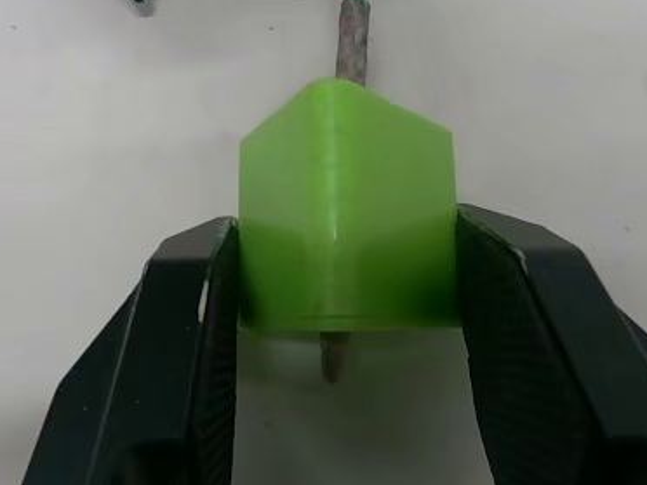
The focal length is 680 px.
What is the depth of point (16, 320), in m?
0.098
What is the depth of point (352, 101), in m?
0.086
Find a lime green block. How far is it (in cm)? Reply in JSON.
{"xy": [345, 174], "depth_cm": 8.2}
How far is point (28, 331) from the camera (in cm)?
9.7
